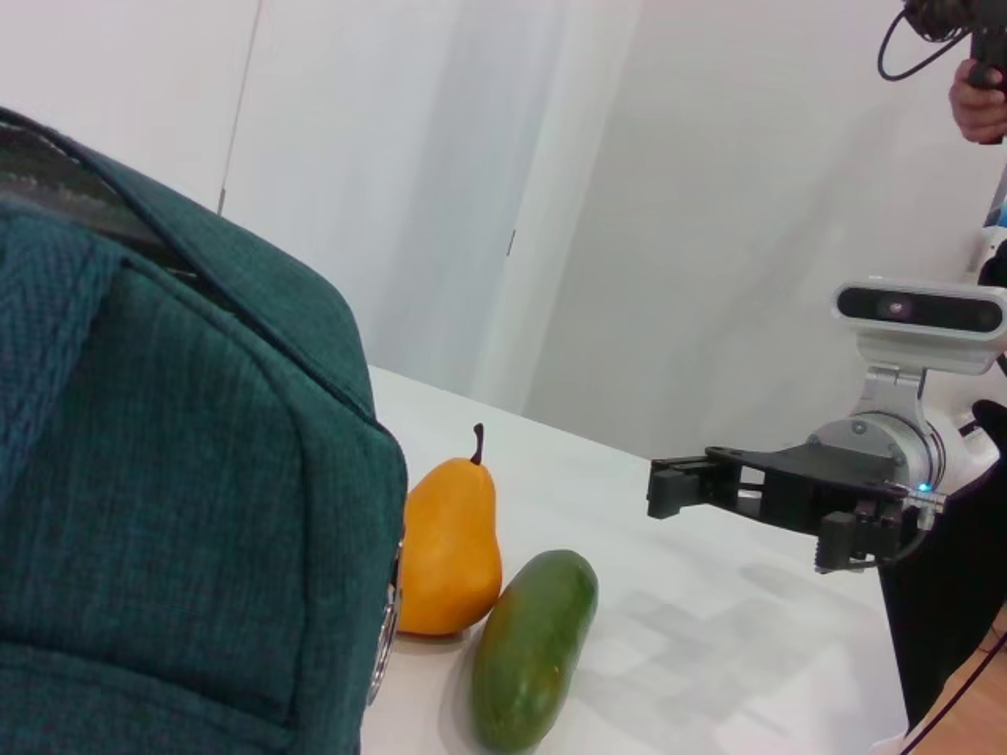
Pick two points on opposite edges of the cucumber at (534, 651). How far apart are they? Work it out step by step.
Real size: about 4.3 cm
Edges: (483, 634), (575, 666)
Size in the image = sqrt((575 - 483)^2 + (666 - 634)^2) = 97 px
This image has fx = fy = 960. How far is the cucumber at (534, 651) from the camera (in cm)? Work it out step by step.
Depth = focal length * real size / size in the image = 960 * 4.3 / 97 = 42.6 cm
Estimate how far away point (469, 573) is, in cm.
46.5
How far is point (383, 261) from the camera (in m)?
1.060
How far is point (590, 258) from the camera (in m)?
1.696
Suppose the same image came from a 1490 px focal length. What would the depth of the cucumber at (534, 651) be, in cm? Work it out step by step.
Depth = focal length * real size / size in the image = 1490 * 4.3 / 97 = 66.1 cm
